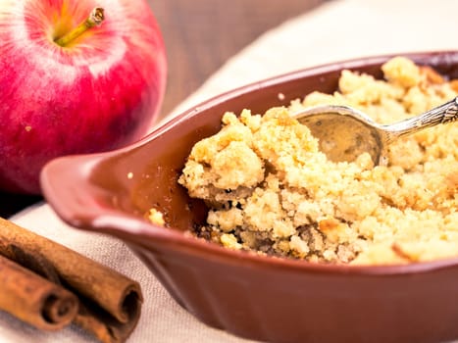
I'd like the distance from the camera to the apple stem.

37.9 centimeters.

